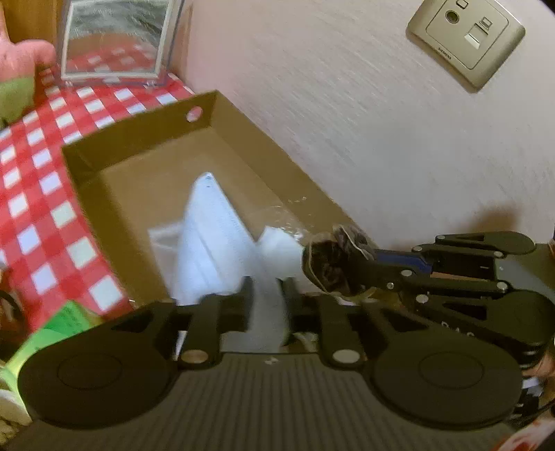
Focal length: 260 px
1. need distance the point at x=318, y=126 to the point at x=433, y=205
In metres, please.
The distance is about 0.15 m.
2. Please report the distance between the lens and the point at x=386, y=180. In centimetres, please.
Approximately 26 cm.
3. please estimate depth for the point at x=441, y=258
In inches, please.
It's about 6 in away.
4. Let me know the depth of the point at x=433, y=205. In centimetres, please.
I'd estimate 23 cm.
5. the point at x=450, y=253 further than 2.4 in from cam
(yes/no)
yes
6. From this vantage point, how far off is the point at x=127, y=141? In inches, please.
It's about 10 in away.
